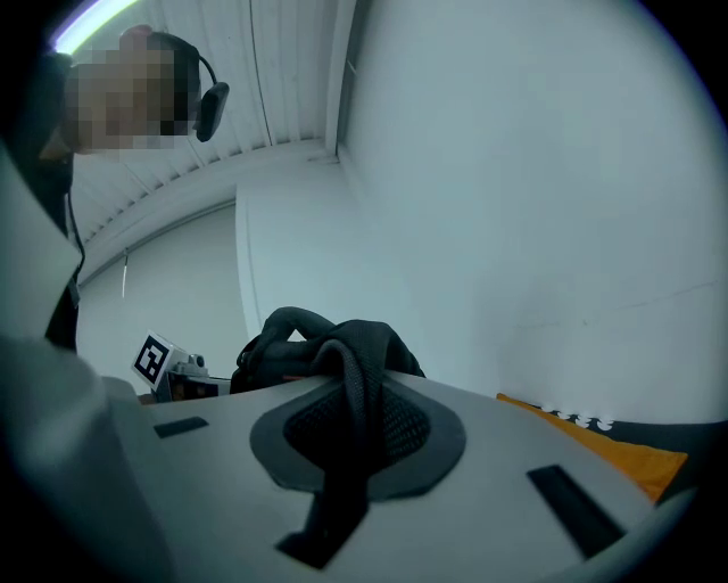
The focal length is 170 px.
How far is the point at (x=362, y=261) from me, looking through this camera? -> Roughly 122.9 cm
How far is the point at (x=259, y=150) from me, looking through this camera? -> Roughly 120.5 cm
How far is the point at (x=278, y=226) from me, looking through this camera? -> Roughly 116.9 cm
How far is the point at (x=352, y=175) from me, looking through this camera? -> Roughly 129.5 cm
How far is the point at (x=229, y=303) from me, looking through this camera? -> Roughly 115.9 cm
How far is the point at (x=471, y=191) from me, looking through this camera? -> Roughly 48.9 cm
